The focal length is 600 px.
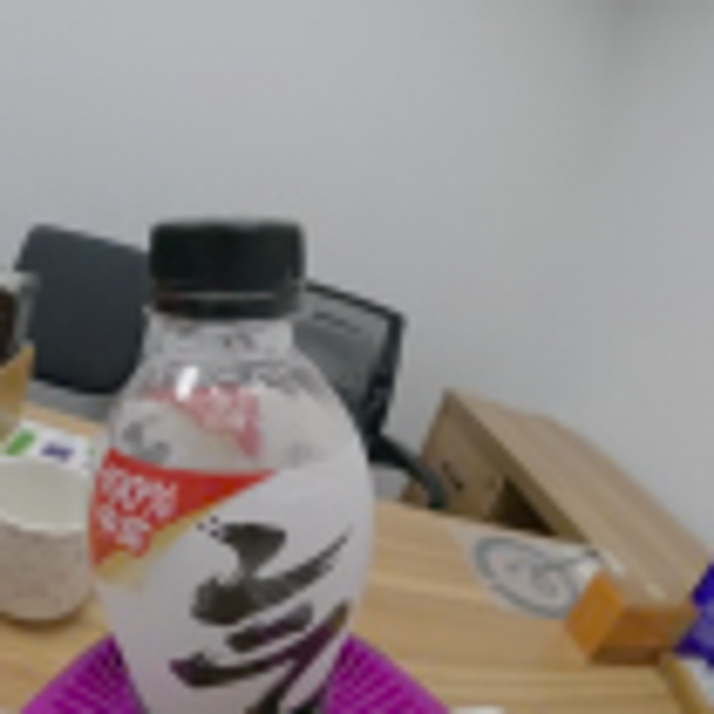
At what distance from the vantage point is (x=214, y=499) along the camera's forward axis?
3.49 inches

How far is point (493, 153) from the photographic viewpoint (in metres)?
1.794

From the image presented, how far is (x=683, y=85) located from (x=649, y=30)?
341mm

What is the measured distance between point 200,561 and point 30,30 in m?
1.857

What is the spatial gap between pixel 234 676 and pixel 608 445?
1627 millimetres

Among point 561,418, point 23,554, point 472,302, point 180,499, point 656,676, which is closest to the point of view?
point 180,499

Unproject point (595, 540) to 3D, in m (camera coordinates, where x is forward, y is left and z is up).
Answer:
(0.867, -0.394, -0.279)

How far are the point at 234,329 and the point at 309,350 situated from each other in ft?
3.929

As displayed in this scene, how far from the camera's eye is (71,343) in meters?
1.351

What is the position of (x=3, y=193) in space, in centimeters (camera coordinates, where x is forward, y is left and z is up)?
(147.8, 100.7, 50.6)

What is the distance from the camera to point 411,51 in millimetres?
1651

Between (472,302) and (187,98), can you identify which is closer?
(187,98)

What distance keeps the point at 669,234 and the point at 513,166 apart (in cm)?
57.2

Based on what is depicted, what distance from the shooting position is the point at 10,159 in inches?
57.40

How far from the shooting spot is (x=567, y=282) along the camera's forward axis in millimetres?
1929

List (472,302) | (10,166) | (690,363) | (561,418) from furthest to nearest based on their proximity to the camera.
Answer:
(472,302)
(561,418)
(10,166)
(690,363)

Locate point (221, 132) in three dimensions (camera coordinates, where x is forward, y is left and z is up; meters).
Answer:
(1.593, 0.364, 0.650)

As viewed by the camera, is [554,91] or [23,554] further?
[554,91]

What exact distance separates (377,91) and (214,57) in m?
0.486

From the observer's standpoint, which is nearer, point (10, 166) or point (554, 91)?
point (10, 166)

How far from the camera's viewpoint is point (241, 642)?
94mm

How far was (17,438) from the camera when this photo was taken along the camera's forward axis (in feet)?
1.740

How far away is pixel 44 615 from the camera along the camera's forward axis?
0.309m
